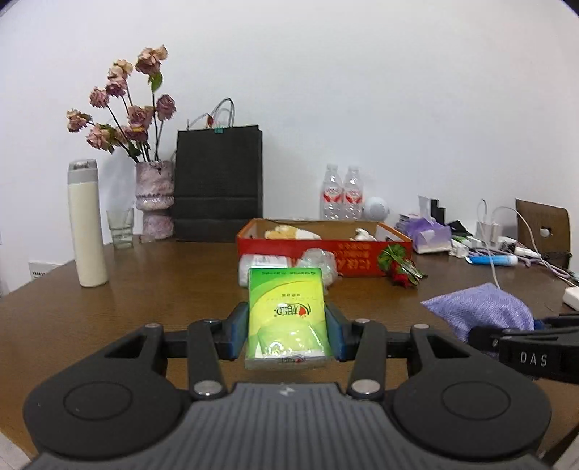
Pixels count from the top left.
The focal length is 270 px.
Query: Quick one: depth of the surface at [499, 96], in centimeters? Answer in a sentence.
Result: The surface at [499, 96] appears at a camera distance of 73.3 cm.
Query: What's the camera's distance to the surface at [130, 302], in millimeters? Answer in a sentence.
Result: The range from the camera to the surface at [130, 302] is 362 mm.
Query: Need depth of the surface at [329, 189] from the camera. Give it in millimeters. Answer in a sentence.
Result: In camera coordinates, the surface at [329, 189] has a depth of 790 mm.
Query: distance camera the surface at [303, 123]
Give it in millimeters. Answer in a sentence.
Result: Along the camera's viewing axis, the surface at [303, 123] is 794 mm out.
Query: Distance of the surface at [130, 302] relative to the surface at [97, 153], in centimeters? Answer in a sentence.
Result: The distance of the surface at [97, 153] from the surface at [130, 302] is about 79.6 cm.
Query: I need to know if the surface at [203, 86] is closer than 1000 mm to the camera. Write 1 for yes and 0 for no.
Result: 1
